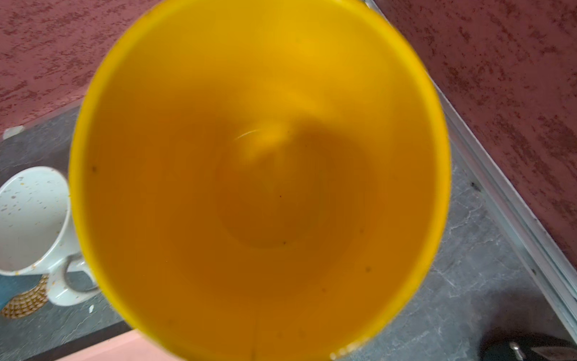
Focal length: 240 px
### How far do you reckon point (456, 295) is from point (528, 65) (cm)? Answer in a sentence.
The distance separating point (456, 295) and point (528, 65) is roughly 22.3 cm.

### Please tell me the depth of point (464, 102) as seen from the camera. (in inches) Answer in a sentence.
Measured from the camera, point (464, 102) is 13.4 in away.

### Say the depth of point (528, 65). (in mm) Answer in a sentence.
Seen from the camera, point (528, 65) lies at a depth of 255 mm.

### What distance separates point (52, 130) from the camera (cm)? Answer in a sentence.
Measured from the camera, point (52, 130) is 34.0 cm away.

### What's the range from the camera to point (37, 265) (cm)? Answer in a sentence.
Along the camera's viewing axis, point (37, 265) is 18.5 cm out.

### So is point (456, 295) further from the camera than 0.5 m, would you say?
No

